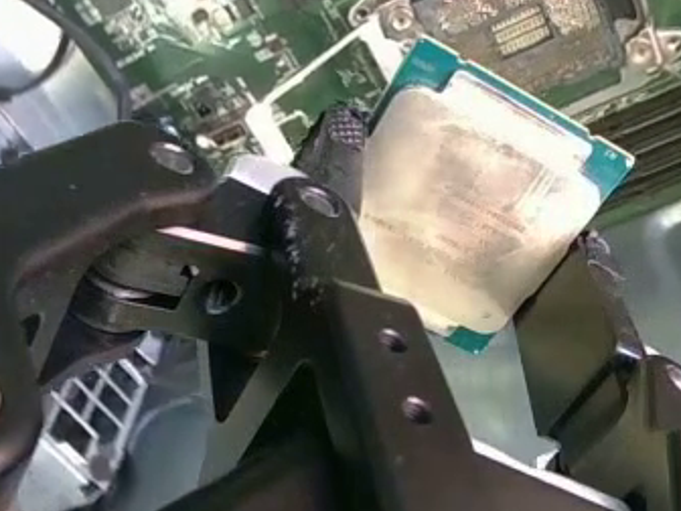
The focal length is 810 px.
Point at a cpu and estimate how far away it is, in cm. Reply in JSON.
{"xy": [479, 195], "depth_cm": 14.1}
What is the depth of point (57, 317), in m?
0.089
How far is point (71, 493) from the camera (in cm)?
30.2
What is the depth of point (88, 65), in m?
0.303
